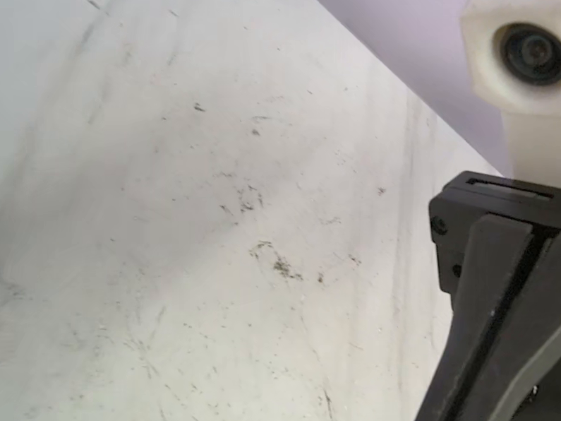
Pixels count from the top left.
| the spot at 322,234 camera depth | 0.455 m |
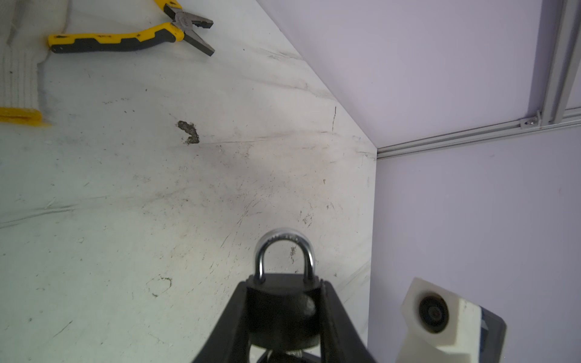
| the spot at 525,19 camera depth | 0.337 m |
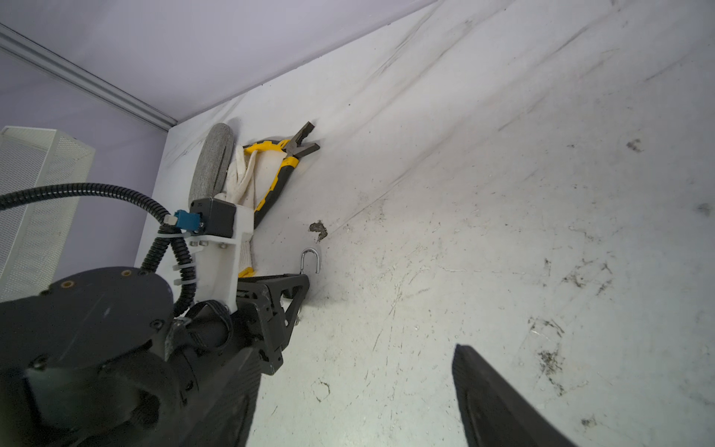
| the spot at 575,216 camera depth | 0.200 m |
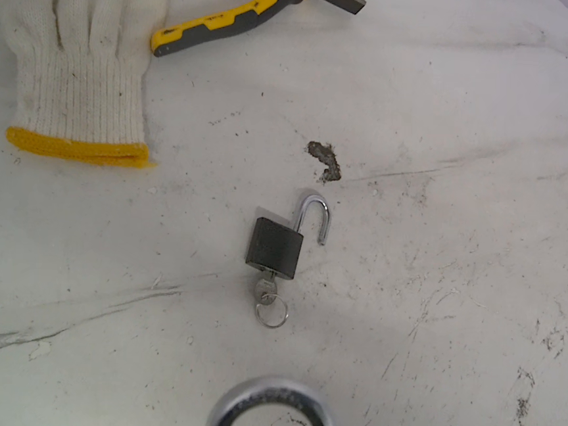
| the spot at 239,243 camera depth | 0.275 m |
